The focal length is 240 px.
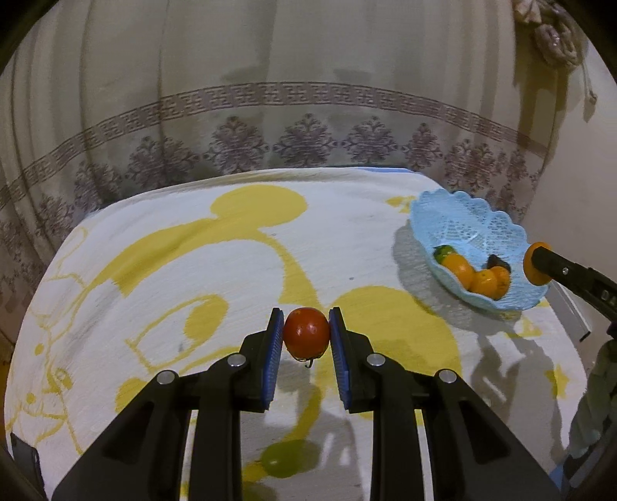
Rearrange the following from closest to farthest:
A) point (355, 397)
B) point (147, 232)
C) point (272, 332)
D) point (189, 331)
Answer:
point (355, 397), point (272, 332), point (189, 331), point (147, 232)

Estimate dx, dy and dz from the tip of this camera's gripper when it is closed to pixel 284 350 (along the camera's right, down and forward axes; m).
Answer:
(-0.019, 0.050, 0.067)

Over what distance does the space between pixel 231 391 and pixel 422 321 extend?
0.212 m

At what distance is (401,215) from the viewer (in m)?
0.336

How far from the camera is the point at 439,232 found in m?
0.305

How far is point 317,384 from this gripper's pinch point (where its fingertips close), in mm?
86

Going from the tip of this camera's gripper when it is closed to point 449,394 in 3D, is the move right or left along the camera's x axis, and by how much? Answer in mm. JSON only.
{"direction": "right", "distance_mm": 43}

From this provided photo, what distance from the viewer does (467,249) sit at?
0.952 feet

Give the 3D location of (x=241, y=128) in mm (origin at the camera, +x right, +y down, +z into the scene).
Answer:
(-132, -259, 426)

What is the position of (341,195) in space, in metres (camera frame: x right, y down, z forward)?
(0.060, -0.098, 0.386)

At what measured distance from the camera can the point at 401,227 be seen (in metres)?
0.319

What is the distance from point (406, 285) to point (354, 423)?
0.524ft

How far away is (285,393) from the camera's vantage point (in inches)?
6.63

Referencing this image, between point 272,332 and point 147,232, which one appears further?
point 147,232

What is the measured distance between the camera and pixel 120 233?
0.292 metres

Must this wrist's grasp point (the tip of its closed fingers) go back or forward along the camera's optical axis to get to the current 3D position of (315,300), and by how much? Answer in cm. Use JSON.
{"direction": "forward", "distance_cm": 10.8}

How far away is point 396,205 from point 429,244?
9.5 cm

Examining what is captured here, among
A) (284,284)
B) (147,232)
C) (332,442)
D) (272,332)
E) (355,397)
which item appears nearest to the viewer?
(355,397)

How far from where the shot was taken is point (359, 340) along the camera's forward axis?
9.0cm

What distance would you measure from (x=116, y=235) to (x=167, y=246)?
119 mm

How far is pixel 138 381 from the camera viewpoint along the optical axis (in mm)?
153

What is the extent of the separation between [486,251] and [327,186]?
29.1 centimetres

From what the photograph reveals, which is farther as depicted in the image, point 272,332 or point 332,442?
point 332,442

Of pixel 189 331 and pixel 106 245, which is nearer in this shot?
pixel 189 331

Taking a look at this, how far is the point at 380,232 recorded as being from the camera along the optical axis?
31.3 cm

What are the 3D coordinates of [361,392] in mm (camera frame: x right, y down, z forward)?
(17, 43, 63)

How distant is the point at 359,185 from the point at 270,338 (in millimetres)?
370
